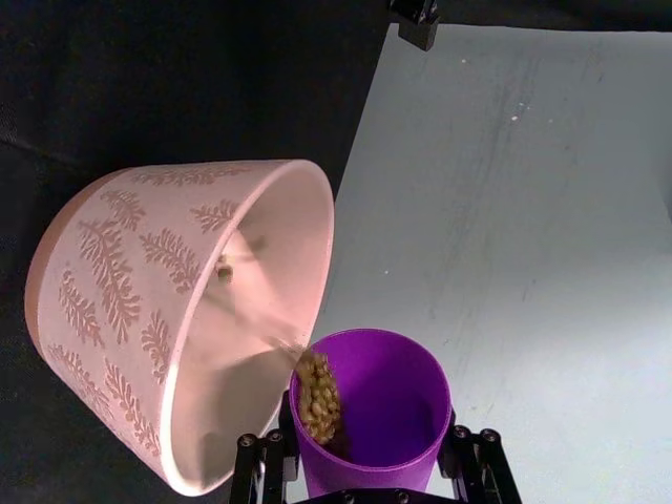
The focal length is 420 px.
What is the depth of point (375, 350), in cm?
16.2
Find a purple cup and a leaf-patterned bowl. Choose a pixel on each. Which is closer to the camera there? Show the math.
Purple cup: pixel (393, 385), depth ≈ 16.4 cm
Leaf-patterned bowl: pixel (171, 345), depth ≈ 10.8 cm
Depths: 10.8 < 16.4
Closer to the camera: leaf-patterned bowl
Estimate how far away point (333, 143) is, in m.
0.411
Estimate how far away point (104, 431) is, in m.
0.211
